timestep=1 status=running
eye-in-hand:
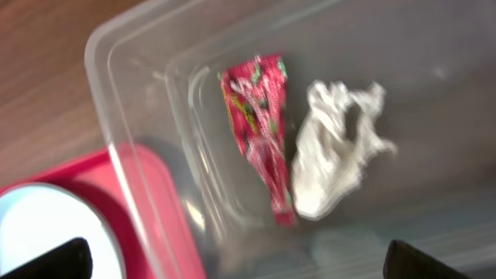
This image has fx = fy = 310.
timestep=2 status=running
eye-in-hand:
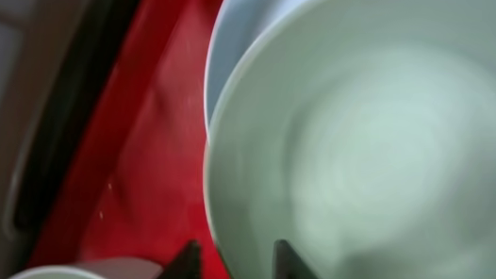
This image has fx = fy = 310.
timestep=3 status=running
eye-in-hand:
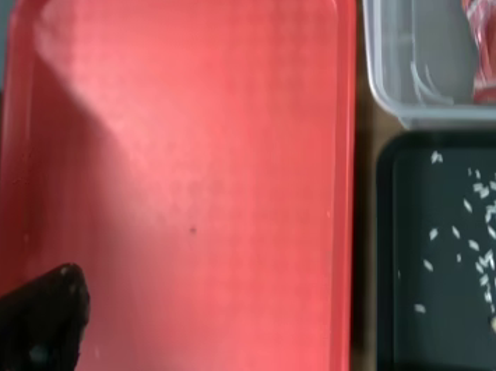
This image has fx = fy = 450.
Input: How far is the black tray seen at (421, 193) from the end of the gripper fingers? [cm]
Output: Roughly 23.1 cm.
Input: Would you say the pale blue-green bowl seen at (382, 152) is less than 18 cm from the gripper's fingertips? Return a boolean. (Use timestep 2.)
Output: True
